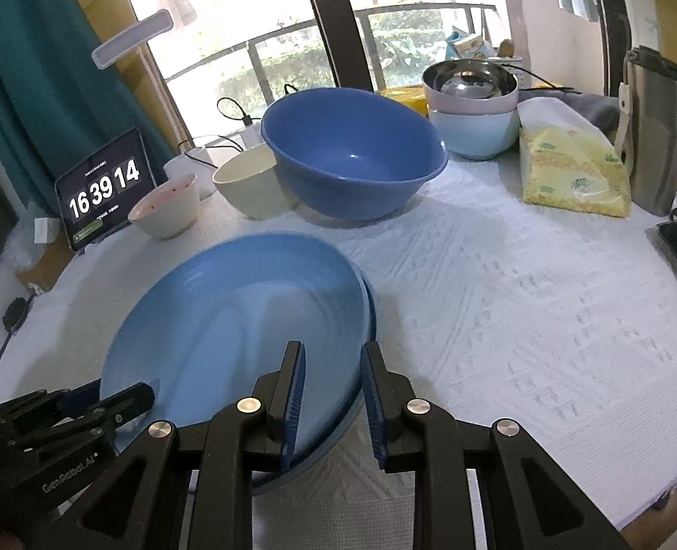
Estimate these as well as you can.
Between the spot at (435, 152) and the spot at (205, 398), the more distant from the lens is the spot at (435, 152).
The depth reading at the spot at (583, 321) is 146 mm.
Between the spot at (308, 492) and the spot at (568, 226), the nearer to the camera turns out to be the spot at (308, 492).
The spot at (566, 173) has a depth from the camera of 204 mm.
